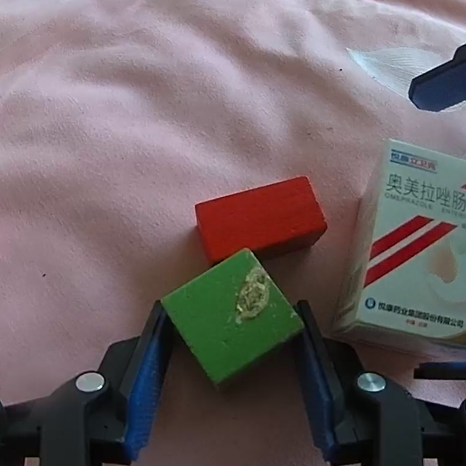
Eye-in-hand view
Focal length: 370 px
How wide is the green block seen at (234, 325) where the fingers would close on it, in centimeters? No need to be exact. 3cm
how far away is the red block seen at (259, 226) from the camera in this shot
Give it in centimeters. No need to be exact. 11cm
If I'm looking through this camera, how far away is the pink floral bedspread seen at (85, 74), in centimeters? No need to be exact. 15cm
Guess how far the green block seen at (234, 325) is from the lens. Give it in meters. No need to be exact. 0.10m
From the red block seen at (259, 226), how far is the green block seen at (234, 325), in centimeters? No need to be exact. 3cm
